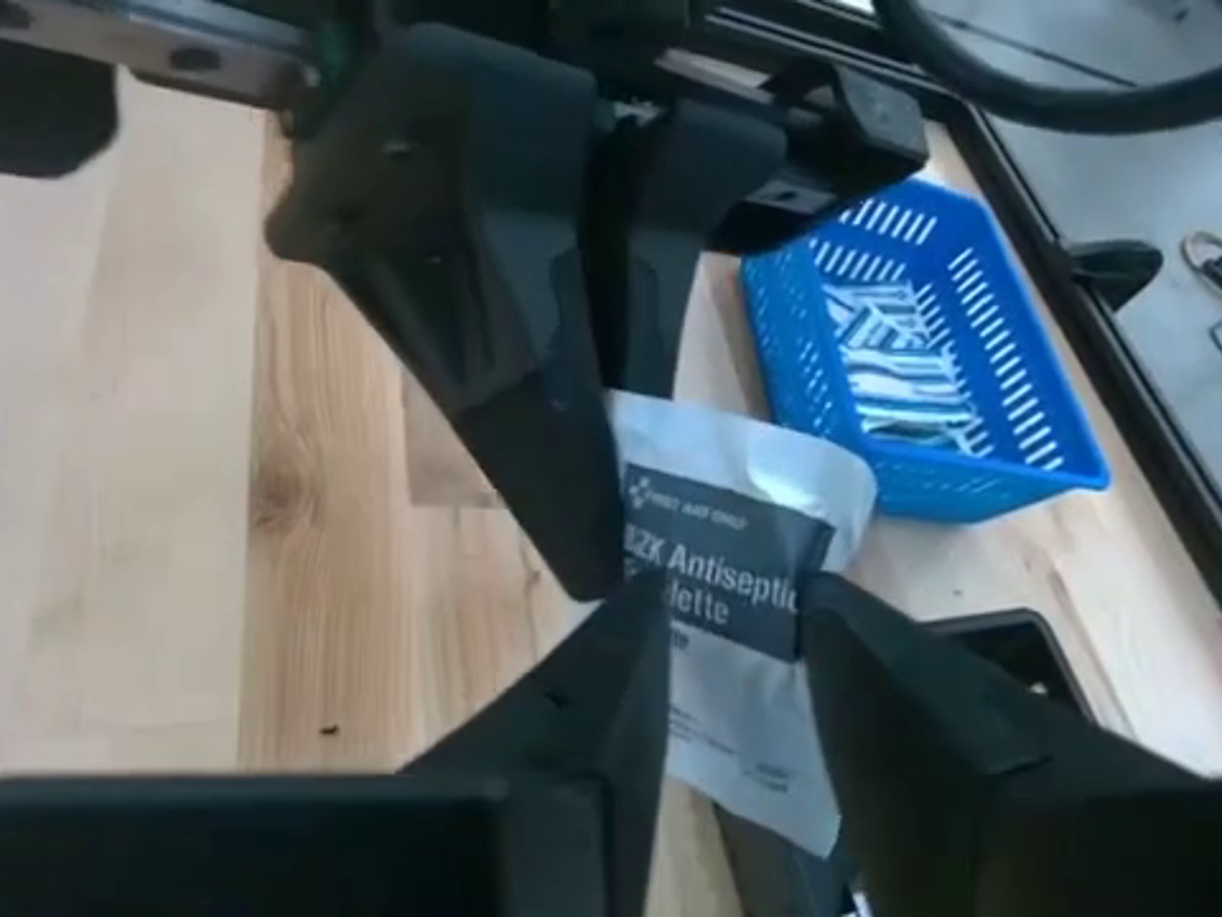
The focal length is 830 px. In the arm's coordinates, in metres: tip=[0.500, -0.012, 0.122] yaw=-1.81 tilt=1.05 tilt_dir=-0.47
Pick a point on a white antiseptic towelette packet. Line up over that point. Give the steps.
White antiseptic towelette packet: at (721, 599)
Going straight down, the gripper lands at: (735, 602)
Offset right in the image ≈ 0.000 m
Offset up in the image ≈ 0.002 m
Image right, in the arm's axes = (cos(yaw), sin(yaw)) = (cos(-1.81), sin(-1.81)) = (-0.237, -0.972)
Image up, in the arm's axes = (-sin(yaw), cos(yaw)) = (0.972, -0.237)
Move = offset right · image right + offset up · image up = 0.000 · (-0.237, -0.972) + 0.002 · (0.972, -0.237) = (0.002, 0.000) m
New position = tip + move = (0.500, -0.012) + (0.002, 0.000) = (0.502, -0.012) m
Length of the move = √(0.002² + 0.000²) = 0.002 m
Lined up before the move (within 0.02 m)? 0.002 < 0.02, so yes
